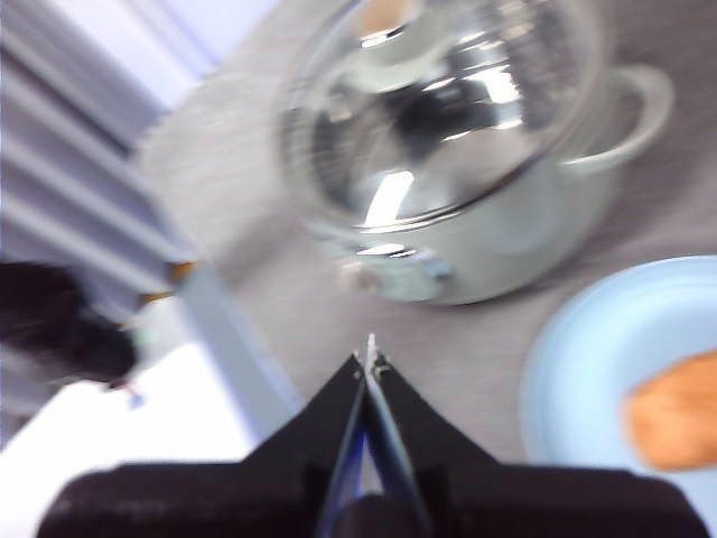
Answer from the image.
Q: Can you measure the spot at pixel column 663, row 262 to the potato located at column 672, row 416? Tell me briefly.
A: Somewhere around 0.11 m.
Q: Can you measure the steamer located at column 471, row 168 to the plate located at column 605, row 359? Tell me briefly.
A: Somewhere around 0.20 m.
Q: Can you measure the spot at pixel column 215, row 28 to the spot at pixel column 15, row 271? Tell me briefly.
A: Somewhere around 1.09 m.
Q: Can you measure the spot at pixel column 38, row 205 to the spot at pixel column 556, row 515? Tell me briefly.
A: Somewhere around 1.57 m.
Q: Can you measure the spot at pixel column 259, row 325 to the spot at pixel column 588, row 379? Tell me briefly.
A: Somewhere around 0.31 m.
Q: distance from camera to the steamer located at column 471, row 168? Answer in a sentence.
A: I'd say 0.45 m.
